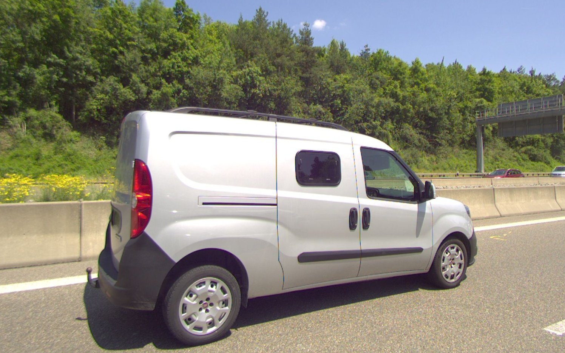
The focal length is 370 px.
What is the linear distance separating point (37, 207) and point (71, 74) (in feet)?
102

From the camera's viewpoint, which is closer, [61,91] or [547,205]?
[547,205]

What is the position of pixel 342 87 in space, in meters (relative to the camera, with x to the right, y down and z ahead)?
(7.36, -10.43, 44.95)

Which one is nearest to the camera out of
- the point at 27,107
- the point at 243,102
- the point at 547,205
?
the point at 547,205

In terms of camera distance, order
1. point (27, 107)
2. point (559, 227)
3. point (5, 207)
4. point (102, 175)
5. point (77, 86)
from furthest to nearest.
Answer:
point (77, 86) > point (27, 107) > point (559, 227) > point (5, 207) > point (102, 175)

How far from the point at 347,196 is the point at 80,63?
34079 mm

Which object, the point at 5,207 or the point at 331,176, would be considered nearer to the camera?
the point at 331,176

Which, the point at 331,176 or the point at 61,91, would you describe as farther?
the point at 61,91

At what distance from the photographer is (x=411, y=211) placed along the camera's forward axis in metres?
4.16

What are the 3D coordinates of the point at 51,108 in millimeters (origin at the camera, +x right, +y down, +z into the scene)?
(-19158, -5432, 30918)

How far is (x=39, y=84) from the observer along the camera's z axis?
30.8 meters

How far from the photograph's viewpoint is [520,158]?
6152cm

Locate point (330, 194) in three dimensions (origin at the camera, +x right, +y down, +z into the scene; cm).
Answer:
(47, 17, 361)

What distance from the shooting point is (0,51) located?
1210 inches

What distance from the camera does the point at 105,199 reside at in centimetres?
267

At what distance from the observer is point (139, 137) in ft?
9.25

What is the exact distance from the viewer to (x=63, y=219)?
547 centimetres

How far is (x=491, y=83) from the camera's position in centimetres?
6286

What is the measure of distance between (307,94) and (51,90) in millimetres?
27313

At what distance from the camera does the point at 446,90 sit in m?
58.1

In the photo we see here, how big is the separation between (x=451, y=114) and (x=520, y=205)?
47.4 meters

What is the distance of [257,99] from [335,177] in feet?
126

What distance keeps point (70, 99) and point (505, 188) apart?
3413cm
